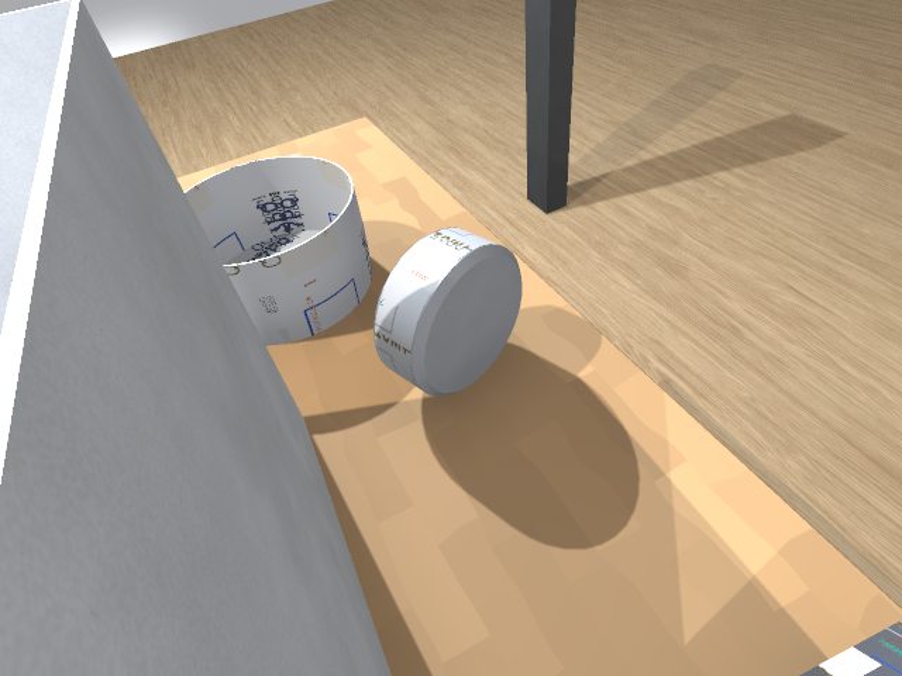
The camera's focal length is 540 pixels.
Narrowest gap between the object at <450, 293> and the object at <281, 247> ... 3 inches
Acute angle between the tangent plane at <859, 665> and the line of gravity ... 48 degrees
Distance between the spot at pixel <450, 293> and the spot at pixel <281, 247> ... 8 inches
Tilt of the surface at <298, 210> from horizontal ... 87 degrees
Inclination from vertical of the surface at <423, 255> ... 79 degrees
